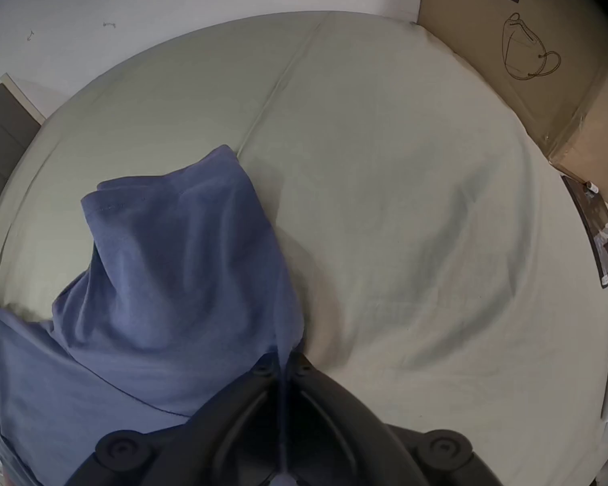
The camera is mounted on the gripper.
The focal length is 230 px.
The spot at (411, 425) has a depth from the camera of 9.2 centimetres.
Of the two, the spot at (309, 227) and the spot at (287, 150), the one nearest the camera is the spot at (309, 227).
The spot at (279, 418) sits 7.5 centimetres from the camera.
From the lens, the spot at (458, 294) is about 12.2 centimetres away.
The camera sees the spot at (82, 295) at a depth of 12.5 centimetres.
